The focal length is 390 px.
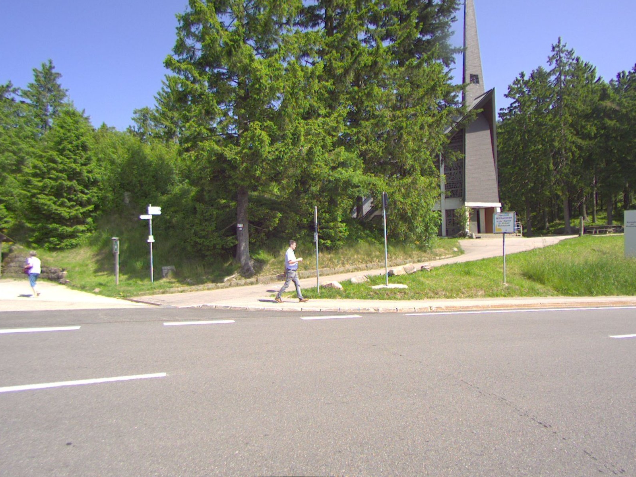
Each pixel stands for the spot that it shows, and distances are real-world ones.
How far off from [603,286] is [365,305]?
1257 cm

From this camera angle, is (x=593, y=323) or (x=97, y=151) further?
(x=97, y=151)

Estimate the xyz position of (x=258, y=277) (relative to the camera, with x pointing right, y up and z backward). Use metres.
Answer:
(-2.59, -1.64, -16.85)

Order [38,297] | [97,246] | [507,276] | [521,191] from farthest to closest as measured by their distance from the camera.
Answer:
[521,191]
[97,246]
[507,276]
[38,297]

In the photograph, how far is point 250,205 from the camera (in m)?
17.0

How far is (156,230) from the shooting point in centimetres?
2132

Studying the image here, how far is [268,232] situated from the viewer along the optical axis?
19872 mm

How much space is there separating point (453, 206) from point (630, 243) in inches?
610

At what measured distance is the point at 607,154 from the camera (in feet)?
154

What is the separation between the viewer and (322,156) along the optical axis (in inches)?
690

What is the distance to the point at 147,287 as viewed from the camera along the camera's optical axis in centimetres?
1497

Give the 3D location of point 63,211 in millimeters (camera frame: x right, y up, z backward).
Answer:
(-14235, 1467, -21171)

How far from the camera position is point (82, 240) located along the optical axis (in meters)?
21.6

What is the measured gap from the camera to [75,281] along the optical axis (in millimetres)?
17343

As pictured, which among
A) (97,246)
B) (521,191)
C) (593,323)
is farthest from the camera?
(521,191)

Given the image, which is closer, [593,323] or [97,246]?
[593,323]

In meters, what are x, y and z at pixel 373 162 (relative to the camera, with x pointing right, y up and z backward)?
(2.90, 3.87, -21.11)

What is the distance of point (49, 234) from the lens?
863 inches

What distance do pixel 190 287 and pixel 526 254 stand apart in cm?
1624

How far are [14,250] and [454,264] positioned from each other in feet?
76.9

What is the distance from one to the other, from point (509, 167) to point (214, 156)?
4644 centimetres

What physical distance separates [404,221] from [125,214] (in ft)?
53.7

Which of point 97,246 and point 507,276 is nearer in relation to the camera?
point 507,276
